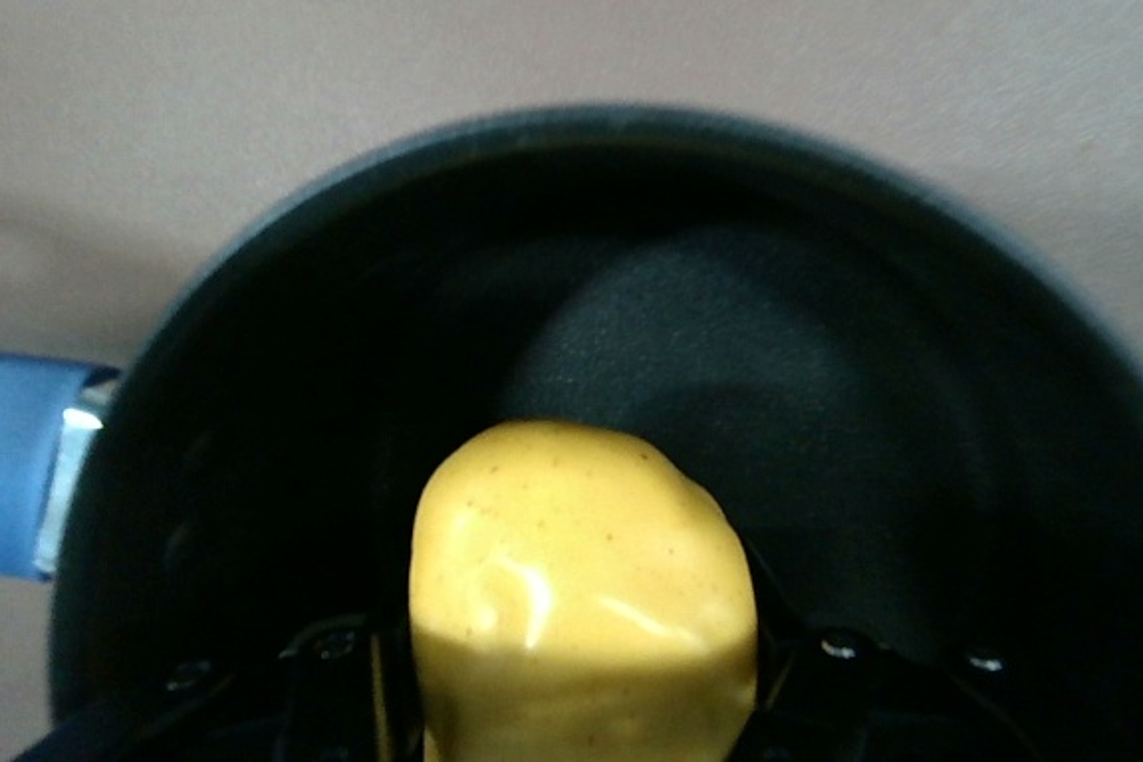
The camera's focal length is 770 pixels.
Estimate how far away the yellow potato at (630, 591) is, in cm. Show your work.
Real size ~ 5.3 cm
Endpoints: (409, 591), (753, 591)
Size in the image = 753 - 409 = 344 px
Depth = focal length * real size / size in the image = 770 * 5.3 / 344 = 11.9 cm
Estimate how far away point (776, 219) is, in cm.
17.0
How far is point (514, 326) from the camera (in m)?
0.184
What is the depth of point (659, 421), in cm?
18.1
